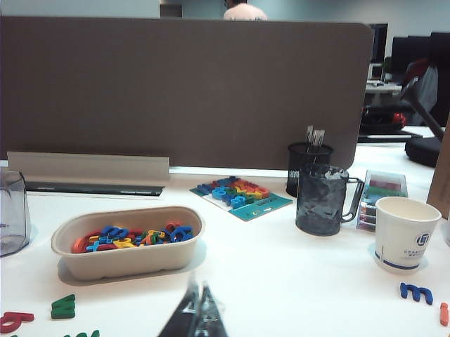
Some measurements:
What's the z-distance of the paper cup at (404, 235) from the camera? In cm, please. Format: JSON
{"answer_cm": 39.7}
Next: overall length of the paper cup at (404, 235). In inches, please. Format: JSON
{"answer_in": 3.9}
